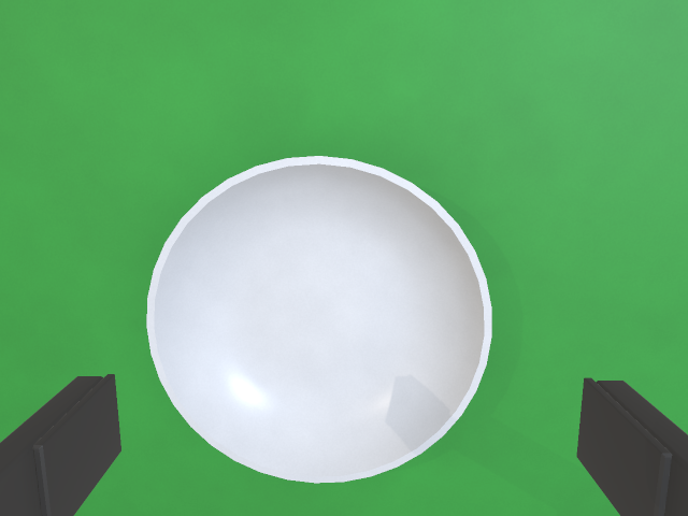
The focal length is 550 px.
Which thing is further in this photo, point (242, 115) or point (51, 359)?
point (51, 359)

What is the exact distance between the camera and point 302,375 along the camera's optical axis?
0.25 m

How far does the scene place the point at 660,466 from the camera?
93 millimetres

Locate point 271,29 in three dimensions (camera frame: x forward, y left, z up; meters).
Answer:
(0.217, 0.029, 0.091)

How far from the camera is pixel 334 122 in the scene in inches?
8.85

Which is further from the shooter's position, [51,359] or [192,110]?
[51,359]

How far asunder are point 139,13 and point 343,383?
177mm

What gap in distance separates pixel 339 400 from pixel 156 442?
92 mm

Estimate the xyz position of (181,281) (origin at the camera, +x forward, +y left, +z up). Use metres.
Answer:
(0.222, 0.067, -0.010)

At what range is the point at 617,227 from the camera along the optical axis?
0.767ft

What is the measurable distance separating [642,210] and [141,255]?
214 millimetres

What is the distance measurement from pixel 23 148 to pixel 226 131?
0.09 meters

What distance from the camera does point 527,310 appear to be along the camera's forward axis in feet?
0.80

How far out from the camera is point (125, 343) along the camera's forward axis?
24.8 cm

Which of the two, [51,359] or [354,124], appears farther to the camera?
[51,359]

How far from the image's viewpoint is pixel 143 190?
0.23m

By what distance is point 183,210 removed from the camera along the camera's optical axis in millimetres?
234

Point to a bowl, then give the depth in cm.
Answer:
(319, 319), 24.0 cm
